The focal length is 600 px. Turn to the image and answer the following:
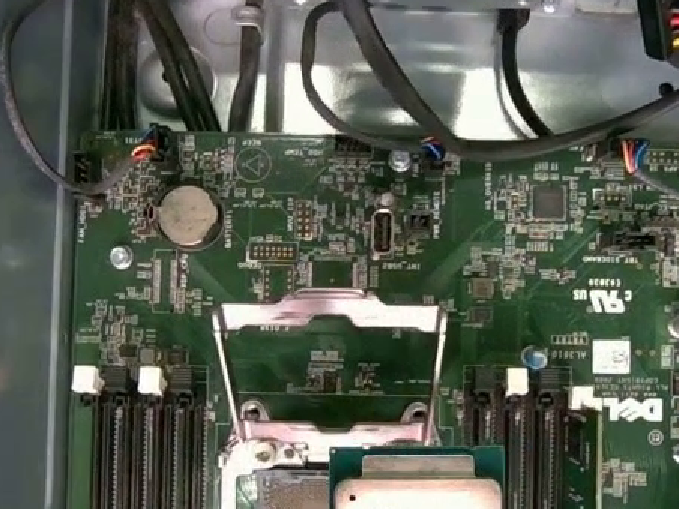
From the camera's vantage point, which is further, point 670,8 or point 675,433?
point 675,433

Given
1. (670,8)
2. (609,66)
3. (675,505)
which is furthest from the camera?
(609,66)

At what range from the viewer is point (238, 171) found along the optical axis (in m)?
0.209

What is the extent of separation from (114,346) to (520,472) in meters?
0.144

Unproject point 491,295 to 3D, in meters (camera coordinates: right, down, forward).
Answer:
(0.052, 0.014, 0.200)

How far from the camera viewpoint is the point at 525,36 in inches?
8.83

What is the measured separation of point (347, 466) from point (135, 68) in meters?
0.167

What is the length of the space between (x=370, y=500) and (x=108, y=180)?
127 millimetres

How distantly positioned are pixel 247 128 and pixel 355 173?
0.047 meters

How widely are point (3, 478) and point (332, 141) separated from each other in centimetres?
14.5

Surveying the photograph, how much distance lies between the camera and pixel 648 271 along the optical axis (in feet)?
0.657

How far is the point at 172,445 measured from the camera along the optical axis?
197 mm

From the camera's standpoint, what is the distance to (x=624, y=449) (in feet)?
0.638

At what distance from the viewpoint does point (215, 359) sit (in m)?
0.203

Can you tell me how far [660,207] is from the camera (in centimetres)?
20.2

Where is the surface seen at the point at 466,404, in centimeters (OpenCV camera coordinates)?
(4.3, 5.1, 19.6)

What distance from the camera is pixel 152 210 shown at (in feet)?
0.663

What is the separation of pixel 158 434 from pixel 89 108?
11.7 centimetres

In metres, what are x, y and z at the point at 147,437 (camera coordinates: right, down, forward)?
(-0.064, 0.061, 0.198)

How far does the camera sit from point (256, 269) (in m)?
0.205

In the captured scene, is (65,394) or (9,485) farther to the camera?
(65,394)

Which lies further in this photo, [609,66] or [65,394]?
[609,66]

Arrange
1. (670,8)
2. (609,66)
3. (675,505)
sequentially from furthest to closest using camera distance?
(609,66), (675,505), (670,8)
